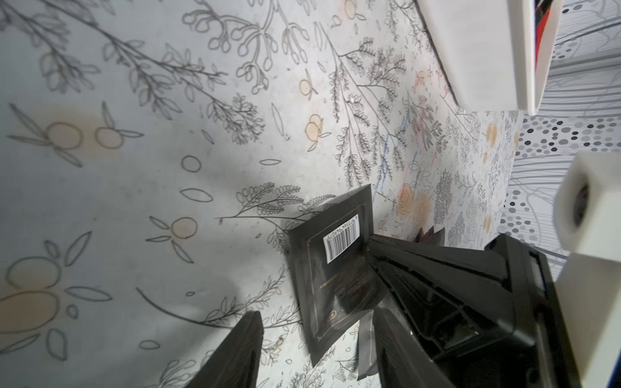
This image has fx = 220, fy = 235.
> Find the gripper displacement, left-right and up-down in the camera view, that aligns it with the black barcode-labelled sachet.
right 1.8 centimeters, then up 0.3 centimeters
> Would the gripper still be short of the black barcode-labelled sachet after advancing 10 centimeters in the direction it points?
a: Yes
b: No
b: No
